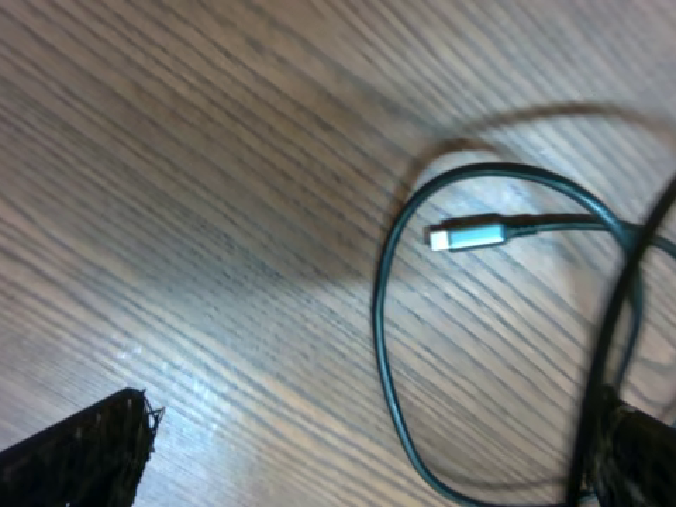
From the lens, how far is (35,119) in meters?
0.17

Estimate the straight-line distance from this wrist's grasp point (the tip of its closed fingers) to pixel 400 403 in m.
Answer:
0.12

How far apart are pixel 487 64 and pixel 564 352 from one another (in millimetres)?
127

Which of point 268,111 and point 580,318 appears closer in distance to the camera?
point 268,111

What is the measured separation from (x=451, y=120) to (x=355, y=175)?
0.134ft

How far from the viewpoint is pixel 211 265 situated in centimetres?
18.3

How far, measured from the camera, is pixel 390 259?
0.593ft

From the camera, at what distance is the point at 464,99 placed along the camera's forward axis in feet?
0.54

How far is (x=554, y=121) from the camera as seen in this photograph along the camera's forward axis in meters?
0.17

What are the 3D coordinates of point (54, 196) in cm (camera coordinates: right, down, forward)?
(-10.4, -2.1, 17.5)

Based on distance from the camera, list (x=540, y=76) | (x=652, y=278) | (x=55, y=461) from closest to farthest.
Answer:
(x=55, y=461)
(x=540, y=76)
(x=652, y=278)

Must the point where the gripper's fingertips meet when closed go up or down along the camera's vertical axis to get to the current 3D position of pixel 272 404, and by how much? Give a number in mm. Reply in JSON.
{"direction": "down", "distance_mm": 32}

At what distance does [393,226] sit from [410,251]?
0.044 ft

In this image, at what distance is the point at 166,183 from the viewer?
174mm

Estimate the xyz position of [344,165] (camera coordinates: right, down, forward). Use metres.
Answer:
(0.003, -0.033, 0.171)

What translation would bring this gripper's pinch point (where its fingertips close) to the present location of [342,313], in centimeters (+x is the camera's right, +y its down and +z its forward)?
(-0.4, -0.9, 9.5)

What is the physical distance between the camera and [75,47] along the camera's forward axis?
0.16 m

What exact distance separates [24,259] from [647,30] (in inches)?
9.72

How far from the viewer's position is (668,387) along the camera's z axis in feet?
0.66

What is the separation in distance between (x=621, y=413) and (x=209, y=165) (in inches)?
5.84

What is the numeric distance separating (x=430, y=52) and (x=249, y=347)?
0.13 meters

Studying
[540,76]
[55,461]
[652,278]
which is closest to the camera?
[55,461]

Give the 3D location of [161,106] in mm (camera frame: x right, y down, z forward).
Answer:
(-62, -52, 165)

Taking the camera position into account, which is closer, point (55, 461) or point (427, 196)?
point (55, 461)

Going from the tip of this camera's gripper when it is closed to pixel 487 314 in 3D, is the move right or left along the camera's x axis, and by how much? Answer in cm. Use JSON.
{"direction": "right", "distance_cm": 5.7}

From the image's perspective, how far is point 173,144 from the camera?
0.555 ft

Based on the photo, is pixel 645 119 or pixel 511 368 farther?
pixel 511 368
